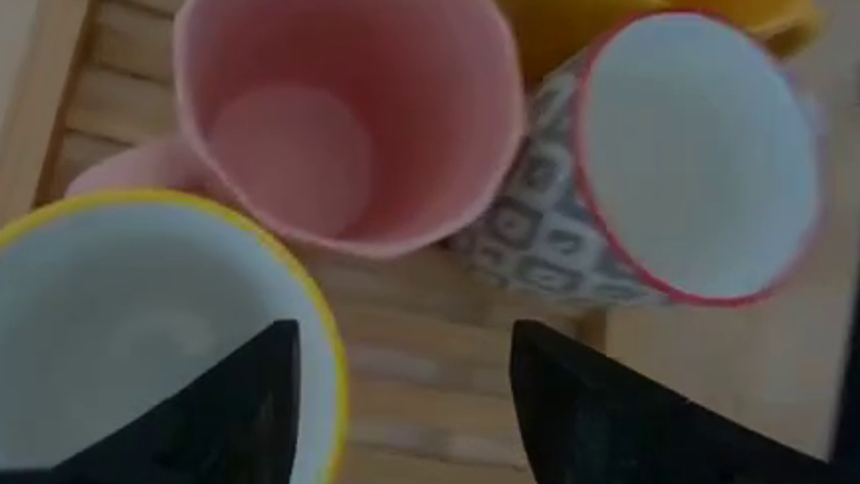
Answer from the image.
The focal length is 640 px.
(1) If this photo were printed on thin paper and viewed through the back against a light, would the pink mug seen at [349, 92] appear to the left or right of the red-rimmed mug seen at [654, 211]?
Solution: Right
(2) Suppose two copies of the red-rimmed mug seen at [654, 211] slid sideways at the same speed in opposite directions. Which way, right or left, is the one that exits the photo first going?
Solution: Right
